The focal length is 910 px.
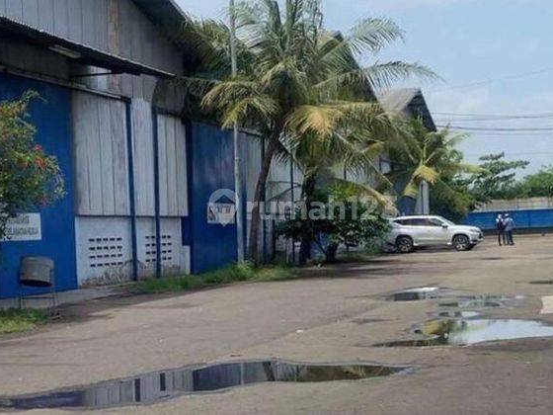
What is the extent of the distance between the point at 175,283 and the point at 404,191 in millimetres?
25309

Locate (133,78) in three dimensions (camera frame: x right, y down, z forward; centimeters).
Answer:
(-370, -334, 2362)

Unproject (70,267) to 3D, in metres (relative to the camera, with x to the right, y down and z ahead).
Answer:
(-4.71, 1.37, 20.87)

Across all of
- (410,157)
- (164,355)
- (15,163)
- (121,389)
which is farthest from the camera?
(410,157)

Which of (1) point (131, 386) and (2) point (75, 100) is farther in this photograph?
(2) point (75, 100)

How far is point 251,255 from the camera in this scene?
85.7 feet

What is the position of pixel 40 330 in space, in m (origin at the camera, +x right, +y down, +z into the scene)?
(-3.65, 1.91, 14.15)

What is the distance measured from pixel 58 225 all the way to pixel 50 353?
30.0 feet

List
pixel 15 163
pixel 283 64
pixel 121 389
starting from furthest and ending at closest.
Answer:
pixel 283 64 > pixel 15 163 > pixel 121 389

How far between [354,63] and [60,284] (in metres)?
10.6

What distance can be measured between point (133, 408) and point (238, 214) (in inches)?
687

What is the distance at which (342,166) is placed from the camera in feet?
89.9

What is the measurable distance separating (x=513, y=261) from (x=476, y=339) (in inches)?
710

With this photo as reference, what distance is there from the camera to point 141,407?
26.1 ft

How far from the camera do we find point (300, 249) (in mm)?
30505

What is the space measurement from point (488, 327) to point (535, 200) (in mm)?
53729

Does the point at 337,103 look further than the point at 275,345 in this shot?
Yes

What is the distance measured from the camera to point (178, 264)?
2594 centimetres

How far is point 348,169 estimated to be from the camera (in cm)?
2718

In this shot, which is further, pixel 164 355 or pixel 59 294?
pixel 59 294

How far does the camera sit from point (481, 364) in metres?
9.46

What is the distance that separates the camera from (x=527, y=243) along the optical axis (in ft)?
145

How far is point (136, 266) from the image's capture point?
77.5 ft
